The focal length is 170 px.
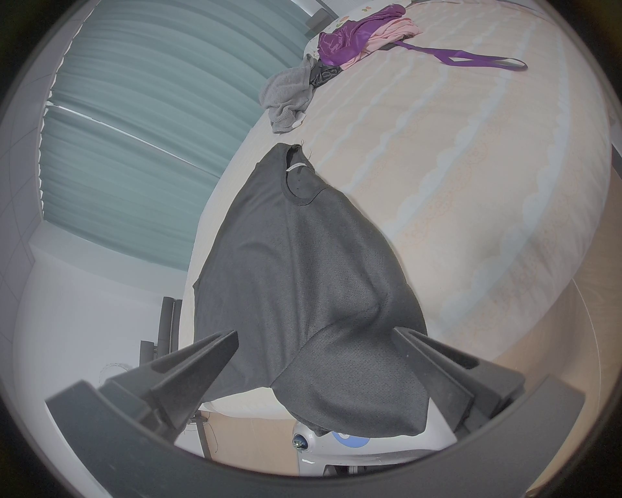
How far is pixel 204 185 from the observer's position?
150.7cm

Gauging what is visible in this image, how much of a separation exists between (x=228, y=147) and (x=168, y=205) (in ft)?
3.14

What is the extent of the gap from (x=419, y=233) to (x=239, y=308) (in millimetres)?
275

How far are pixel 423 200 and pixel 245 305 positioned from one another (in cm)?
26.7

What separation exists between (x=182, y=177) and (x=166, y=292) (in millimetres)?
1556

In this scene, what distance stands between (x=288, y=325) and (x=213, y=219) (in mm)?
749

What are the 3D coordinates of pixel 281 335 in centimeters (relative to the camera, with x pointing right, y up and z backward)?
(-3.3, -9.7, -17.3)

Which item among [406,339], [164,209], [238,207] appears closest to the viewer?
[406,339]

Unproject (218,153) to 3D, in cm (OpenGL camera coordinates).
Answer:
(-86.8, 89.1, -132.4)

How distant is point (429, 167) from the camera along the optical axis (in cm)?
11.6

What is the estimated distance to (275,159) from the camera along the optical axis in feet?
1.08

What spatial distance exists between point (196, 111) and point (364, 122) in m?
1.63

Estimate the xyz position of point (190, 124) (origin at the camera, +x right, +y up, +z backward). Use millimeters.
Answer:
(-1032, 1070, -1041)

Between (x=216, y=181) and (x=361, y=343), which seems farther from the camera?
(x=216, y=181)

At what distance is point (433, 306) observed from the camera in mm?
92

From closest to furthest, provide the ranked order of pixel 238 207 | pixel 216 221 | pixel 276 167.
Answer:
pixel 276 167 < pixel 238 207 < pixel 216 221

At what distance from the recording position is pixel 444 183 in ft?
0.34

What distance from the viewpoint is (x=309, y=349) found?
0.456 feet

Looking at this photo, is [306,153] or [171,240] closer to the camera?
[306,153]

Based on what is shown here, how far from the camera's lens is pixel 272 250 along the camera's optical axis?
0.24 metres

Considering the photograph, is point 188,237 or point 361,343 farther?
point 188,237

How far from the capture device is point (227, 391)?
216 millimetres

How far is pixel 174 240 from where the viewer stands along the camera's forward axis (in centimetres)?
184.4
